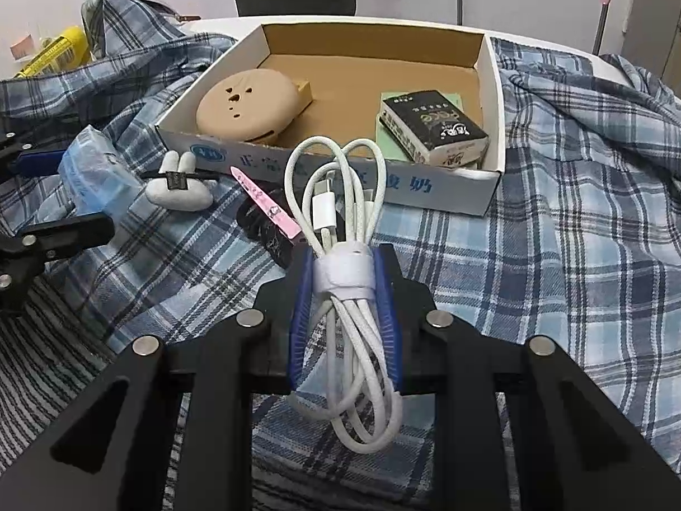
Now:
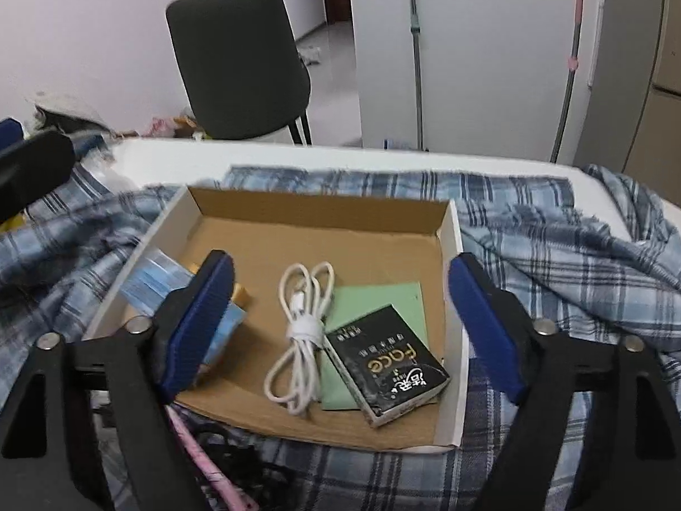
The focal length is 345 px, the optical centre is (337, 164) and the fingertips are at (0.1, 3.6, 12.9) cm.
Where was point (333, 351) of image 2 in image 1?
[389, 111]
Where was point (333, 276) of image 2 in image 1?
[386, 87]
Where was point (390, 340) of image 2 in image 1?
[438, 105]
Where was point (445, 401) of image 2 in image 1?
[487, 158]
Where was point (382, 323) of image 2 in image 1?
[430, 97]
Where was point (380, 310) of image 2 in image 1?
[427, 91]
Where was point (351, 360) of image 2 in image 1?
[406, 114]
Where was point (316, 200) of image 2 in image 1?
[373, 27]
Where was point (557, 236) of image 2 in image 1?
[576, 82]
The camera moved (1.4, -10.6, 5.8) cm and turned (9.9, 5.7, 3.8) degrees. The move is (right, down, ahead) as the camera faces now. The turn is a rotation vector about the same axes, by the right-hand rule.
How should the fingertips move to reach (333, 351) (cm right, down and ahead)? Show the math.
Match in image 1: (389, 111)
Lens distortion: too large to triangulate
Depth by eye ≈ 17.8 cm
Right of the camera ≈ -0.2 cm
Down from the camera ≈ 10.8 cm
Offset = (right, down, depth) - fingertips = (-0.2, 10.8, 17.8) - (0.1, 3.6, 12.9) = (-0.3, 7.2, 4.9) cm
Is that point where the fingertips would close? no
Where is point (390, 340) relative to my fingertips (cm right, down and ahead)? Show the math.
Match in image 1: (438, 105)
Lens distortion: too large to triangulate
Depth by eye ≈ 18.0 cm
Right of the camera ≈ 3.1 cm
Down from the camera ≈ 10.2 cm
Offset = (right, down, depth) - fingertips = (3.1, 10.2, 18.0) - (0.1, 3.6, 12.9) = (3.0, 6.6, 5.1) cm
Is that point where the fingertips would close? no
